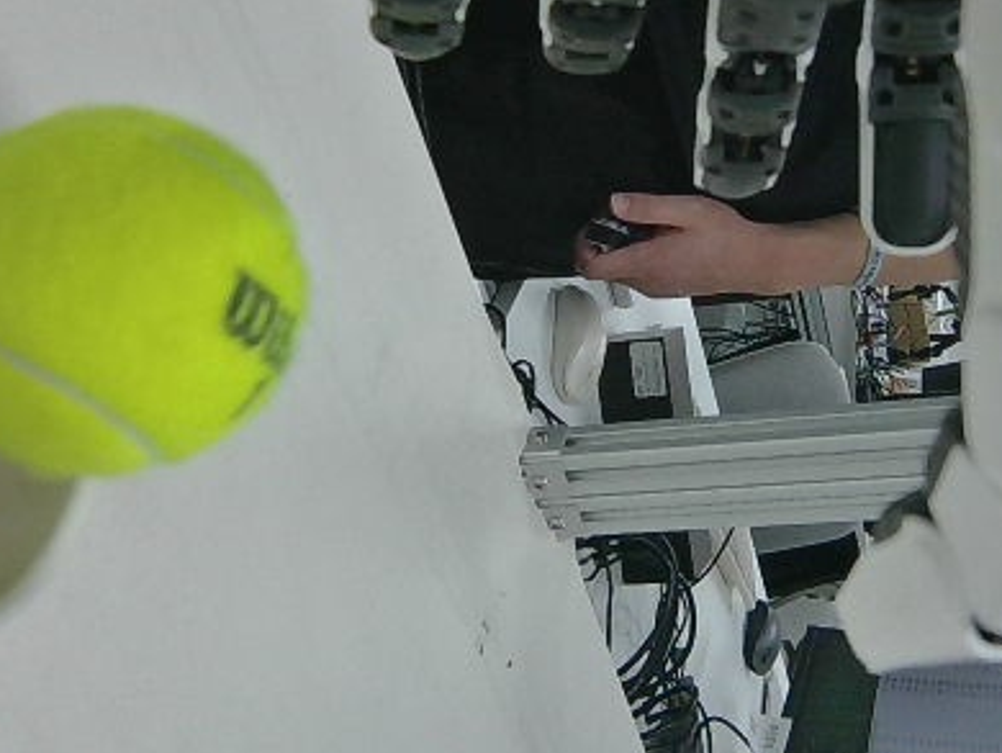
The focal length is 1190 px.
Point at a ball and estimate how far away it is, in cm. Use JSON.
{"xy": [106, 286], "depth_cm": 20.4}
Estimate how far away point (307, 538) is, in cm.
47.8
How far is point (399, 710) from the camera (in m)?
0.532
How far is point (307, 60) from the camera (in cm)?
51.8
